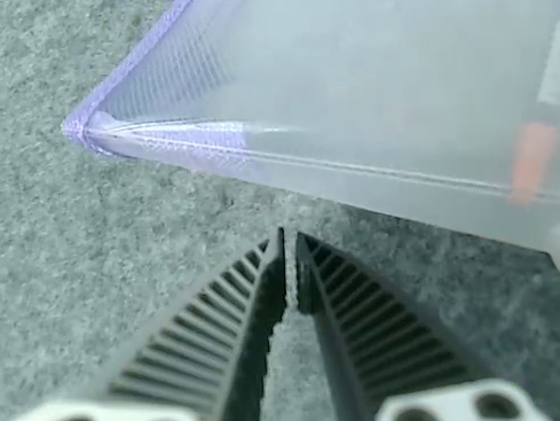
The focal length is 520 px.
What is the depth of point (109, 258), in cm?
17.9
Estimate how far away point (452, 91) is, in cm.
17.7
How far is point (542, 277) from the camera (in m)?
0.154
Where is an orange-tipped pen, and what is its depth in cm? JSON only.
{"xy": [533, 154], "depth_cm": 16.0}
